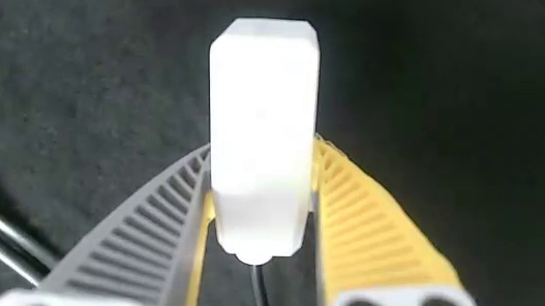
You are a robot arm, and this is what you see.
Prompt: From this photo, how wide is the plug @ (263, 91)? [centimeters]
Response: 2.3 cm.

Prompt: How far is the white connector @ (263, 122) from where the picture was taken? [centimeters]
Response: 10.1 cm.

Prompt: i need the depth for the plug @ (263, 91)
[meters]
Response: 0.098 m.

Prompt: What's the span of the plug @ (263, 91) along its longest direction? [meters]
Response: 0.058 m.

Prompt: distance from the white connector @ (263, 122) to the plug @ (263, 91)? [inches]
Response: 0.3 in.

